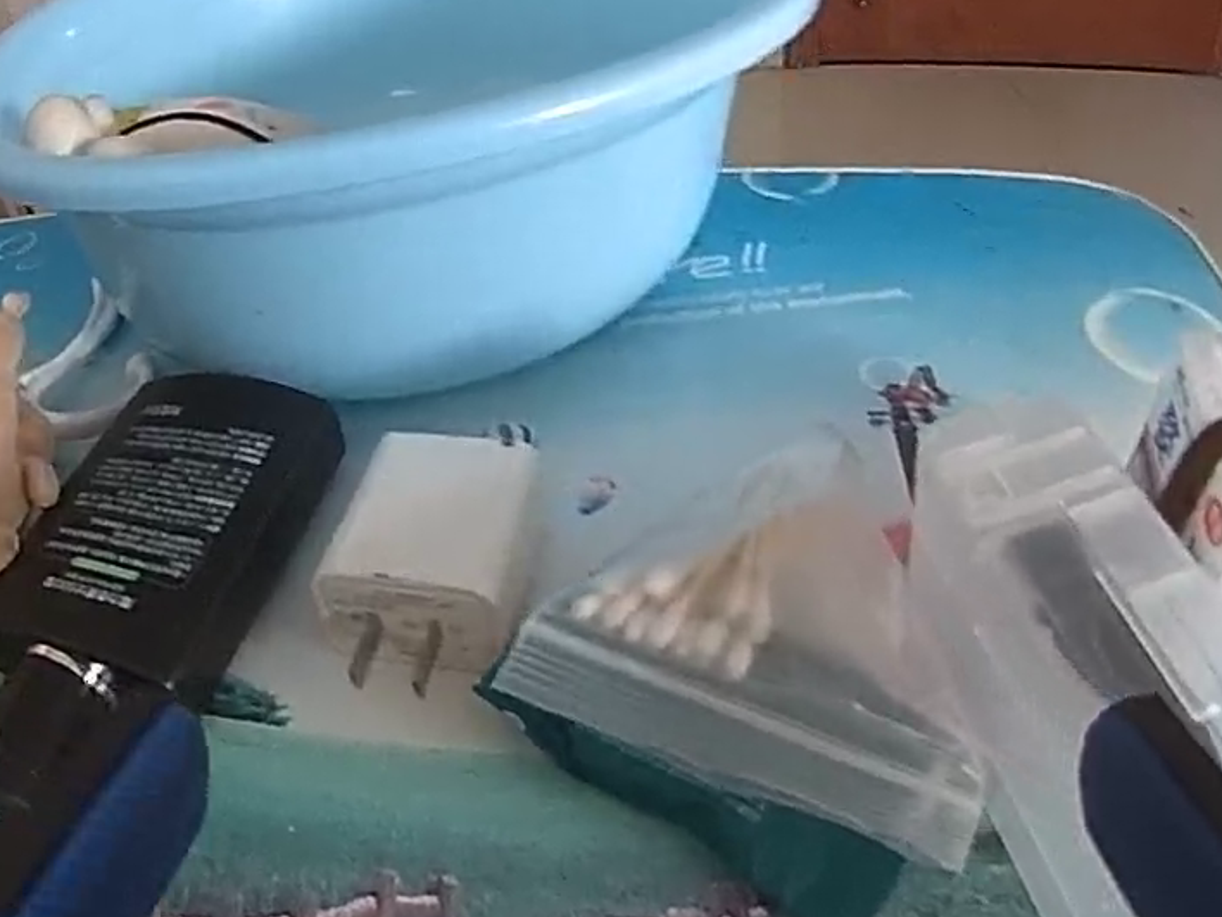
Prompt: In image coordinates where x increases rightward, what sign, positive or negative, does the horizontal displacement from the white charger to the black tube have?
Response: negative

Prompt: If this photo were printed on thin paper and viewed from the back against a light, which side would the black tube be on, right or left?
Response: right

